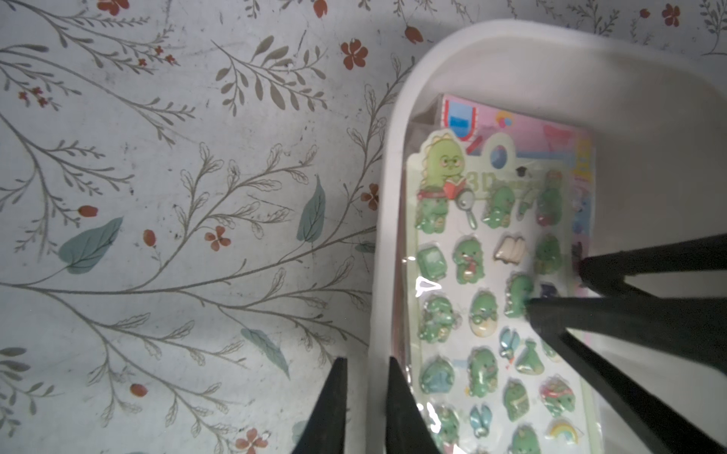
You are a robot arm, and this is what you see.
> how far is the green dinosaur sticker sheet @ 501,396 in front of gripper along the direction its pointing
0.3 in.
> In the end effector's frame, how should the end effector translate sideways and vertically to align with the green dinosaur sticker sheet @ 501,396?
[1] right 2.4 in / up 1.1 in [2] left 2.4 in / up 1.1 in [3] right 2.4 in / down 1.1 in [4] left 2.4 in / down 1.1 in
3
